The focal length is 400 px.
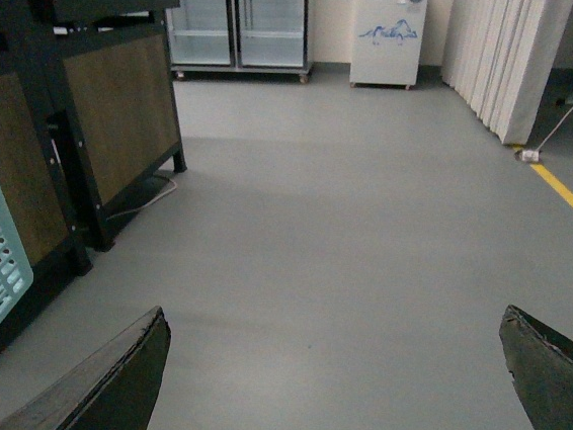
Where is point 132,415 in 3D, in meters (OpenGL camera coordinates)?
(-0.031, -0.041, -0.081)

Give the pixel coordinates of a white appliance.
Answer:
(388,28)

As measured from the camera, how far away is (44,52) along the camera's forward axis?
995mm

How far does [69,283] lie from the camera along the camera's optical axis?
111.4cm

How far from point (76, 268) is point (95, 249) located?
0.12 meters

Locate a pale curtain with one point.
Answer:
(509, 51)

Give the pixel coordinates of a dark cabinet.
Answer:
(100, 110)

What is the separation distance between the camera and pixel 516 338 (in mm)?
90

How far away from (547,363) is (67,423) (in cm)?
9.0

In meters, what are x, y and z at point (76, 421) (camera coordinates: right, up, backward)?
(-0.034, -0.033, -0.064)

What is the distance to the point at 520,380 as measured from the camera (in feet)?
0.29

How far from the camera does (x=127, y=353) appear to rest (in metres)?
0.08

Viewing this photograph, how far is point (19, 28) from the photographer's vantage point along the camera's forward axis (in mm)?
927

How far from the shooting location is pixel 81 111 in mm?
1127

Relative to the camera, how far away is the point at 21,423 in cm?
6.3
